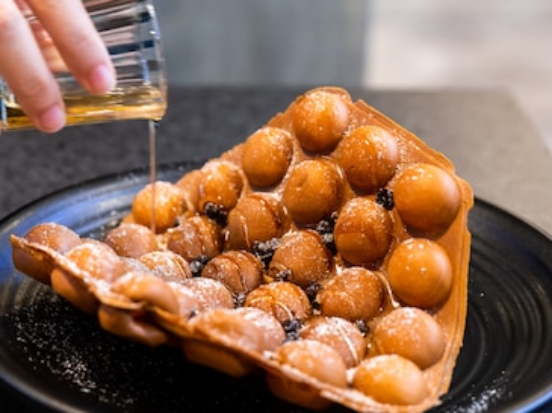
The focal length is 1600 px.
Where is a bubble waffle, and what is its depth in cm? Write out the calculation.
Pixel: (292, 260)
Opposite edges: (15, 256), (465, 265)
Apparent size = sqrt((465 - 15)^2 + (265 - 256)^2) = 450 px
True size ≈ 18.7 cm
Depth = focal length * true size / apparent size = 1600 * 18.7 / 450 = 66.5 cm
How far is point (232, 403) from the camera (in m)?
0.61
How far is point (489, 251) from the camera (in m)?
0.72
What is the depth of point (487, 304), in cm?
68.8
